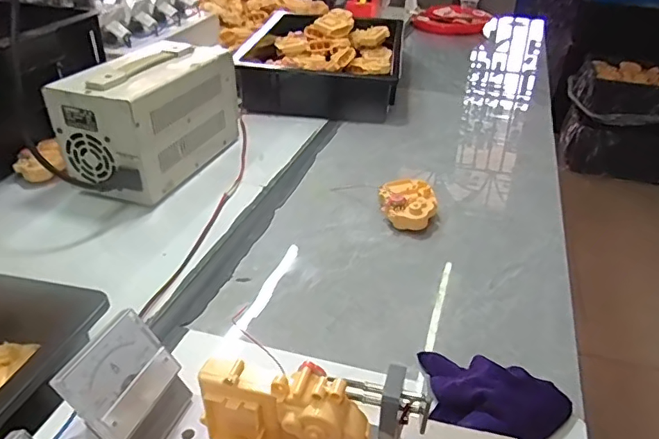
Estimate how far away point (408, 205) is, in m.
0.688
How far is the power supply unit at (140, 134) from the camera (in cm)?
76.3
